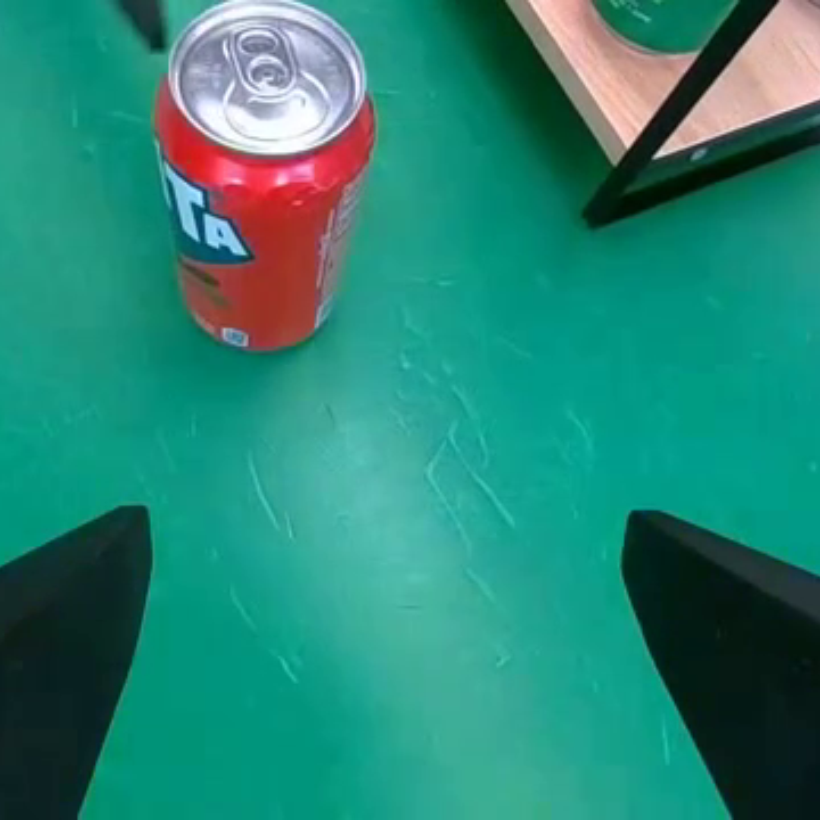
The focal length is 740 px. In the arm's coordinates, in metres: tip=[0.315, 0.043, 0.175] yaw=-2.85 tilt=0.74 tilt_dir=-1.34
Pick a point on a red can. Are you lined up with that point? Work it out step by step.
Red can: pixel (265, 115)
Going straight down, the gripper lands at: (324, 634)
Offset right in the picture ≈ -0.023 m
Offset up in the picture ≈ 0.117 m
Picture right, in the arm's axes = (cos(yaw), sin(yaw)) = (cos(-2.85), sin(-2.85)) = (-0.958, -0.287)
Picture up, in the arm's axes = (-sin(yaw), cos(yaw)) = (0.287, -0.958)
Move = offset right × picture right + offset up × picture up = -0.023 × (-0.958, -0.287) + 0.117 × (0.287, -0.958) = (0.056, -0.105) m
Target = tip + move = (0.315, 0.043) + (0.056, -0.105) = (0.371, -0.062) m
Length of the move = √(0.056² + (-0.105)²) = 0.119 m
Lined up (within 0.02 m)? 0.119 ≥ 0.02, so no
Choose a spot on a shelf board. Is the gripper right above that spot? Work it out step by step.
Shelf board: pixel (818, 53)
Going straight down, the gripper lands at: (324, 634)
Offset right in the picture ≈ 0.226 m
Offset up in the picture ≈ 0.254 m
Picture right, in the arm's axes = (cos(yaw), sin(yaw)) = (cos(-2.85), sin(-2.85)) = (-0.958, -0.287)
Picture up, in the arm's axes = (-sin(yaw), cos(yaw)) = (0.287, -0.958)
Move = offset right × picture right + offset up × picture up = 0.226 × (-0.958, -0.287) + 0.254 × (0.287, -0.958) = (-0.144, -0.308) m
Target = tip + move = (0.315, 0.043) + (-0.144, -0.308) = (0.171, -0.265) m
Length of the move = √((-0.144)² + (-0.308)²) = 0.340 m
Lined up (within 0.02 m)? 0.340 ≥ 0.02, so no
